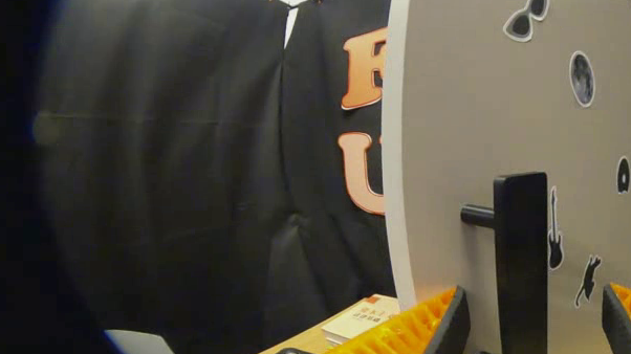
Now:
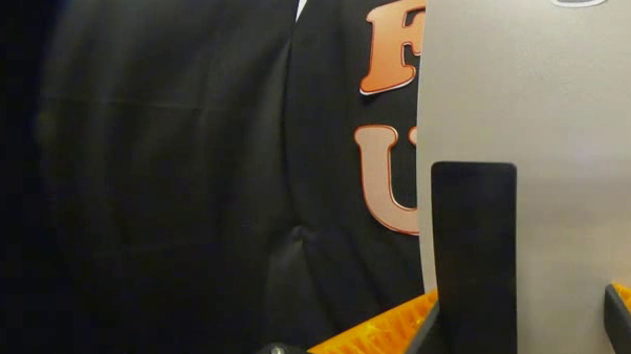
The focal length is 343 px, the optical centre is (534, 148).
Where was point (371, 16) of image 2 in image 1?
[347, 45]
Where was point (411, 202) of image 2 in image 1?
[380, 190]
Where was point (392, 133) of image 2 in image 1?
[366, 138]
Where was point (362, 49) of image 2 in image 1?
[340, 72]
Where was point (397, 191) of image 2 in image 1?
[372, 182]
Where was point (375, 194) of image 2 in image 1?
[355, 185]
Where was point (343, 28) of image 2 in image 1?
[324, 52]
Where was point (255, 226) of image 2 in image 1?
[259, 216]
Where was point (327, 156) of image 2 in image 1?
[316, 157]
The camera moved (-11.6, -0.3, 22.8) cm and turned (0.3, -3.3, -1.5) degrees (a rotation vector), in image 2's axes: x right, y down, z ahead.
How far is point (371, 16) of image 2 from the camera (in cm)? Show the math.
Match in image 1: (347, 45)
Lens distortion: too large to triangulate
Estimated depth ≈ 87.1 cm
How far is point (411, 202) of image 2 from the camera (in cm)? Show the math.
Match in image 1: (380, 190)
Lens distortion: too large to triangulate
Estimated depth ≈ 80.1 cm
